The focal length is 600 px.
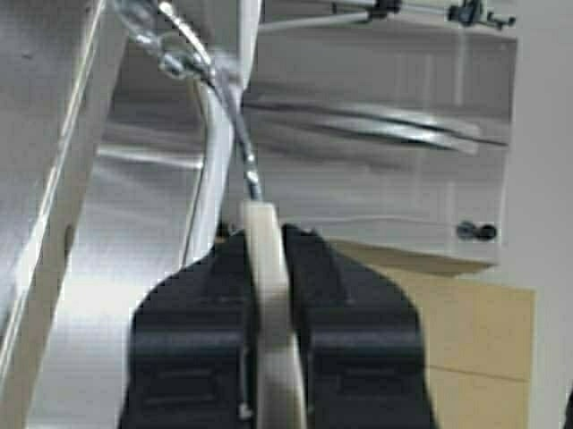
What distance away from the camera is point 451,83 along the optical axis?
1.92 meters

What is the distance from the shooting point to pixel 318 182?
1.96m

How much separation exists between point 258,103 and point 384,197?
1.693 ft

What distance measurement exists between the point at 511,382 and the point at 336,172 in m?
1.07

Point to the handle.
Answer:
(268, 295)

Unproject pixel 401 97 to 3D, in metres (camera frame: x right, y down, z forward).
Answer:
(0.369, -0.434, 1.926)

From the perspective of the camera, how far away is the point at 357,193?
195.2 centimetres

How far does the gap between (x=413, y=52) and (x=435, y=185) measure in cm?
44.5

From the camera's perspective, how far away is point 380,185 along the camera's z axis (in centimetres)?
194.8

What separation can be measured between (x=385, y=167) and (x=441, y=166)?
0.18 metres

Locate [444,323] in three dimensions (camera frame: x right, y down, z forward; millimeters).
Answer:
(600, 354, 2272)

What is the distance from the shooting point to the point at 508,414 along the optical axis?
7.283ft

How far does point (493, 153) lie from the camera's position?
1.93 m

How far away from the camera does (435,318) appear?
2274mm

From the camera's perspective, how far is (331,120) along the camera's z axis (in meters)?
1.93
